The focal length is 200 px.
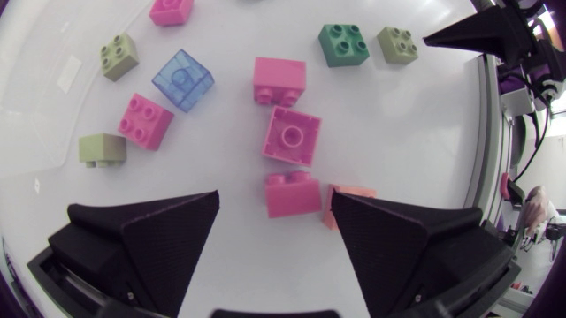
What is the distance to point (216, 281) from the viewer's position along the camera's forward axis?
0.430 ft

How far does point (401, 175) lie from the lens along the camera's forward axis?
0.497 ft

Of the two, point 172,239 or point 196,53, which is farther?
point 196,53

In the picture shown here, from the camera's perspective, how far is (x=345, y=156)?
0.483ft

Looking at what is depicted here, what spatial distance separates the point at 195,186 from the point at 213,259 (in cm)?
6.0

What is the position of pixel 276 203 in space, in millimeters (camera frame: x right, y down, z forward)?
(1, 33, 108)

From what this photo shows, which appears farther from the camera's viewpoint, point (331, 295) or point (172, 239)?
point (331, 295)

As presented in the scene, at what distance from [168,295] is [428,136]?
0.229 meters

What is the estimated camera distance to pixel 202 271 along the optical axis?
13.1 cm

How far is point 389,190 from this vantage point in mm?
149

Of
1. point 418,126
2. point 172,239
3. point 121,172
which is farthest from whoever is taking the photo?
point 418,126

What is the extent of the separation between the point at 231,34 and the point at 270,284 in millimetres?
208

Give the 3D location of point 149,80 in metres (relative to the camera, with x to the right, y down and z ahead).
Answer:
(-0.104, -0.053, 0.137)

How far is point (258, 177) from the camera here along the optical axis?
140 mm

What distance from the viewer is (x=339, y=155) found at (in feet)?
0.482

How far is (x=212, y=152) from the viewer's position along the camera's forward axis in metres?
0.139

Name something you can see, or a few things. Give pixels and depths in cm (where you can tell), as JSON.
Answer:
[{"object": "orange brick", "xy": [331, 216]}, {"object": "red brick", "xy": [292, 194], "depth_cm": 10.8}]

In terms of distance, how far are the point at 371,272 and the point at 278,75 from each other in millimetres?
114
